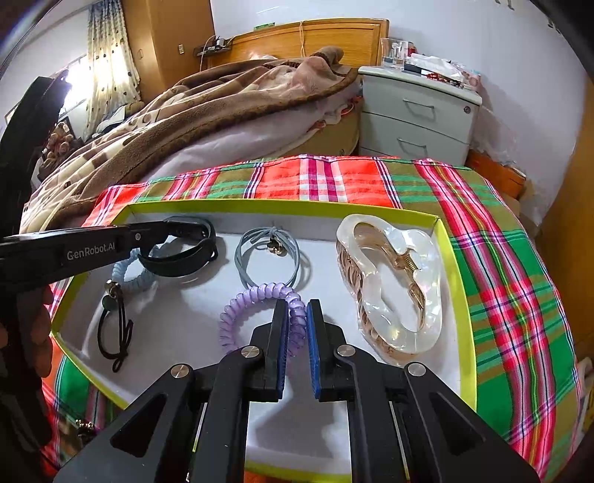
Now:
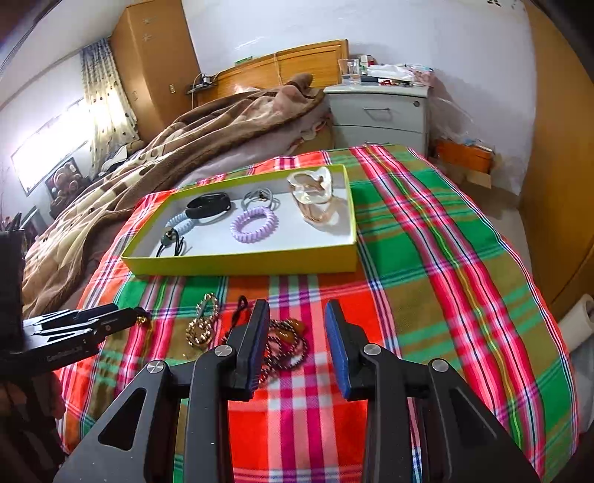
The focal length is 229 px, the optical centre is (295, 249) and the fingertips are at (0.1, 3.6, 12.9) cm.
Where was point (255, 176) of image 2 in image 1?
[266, 198]
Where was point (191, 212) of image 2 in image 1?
[147, 263]
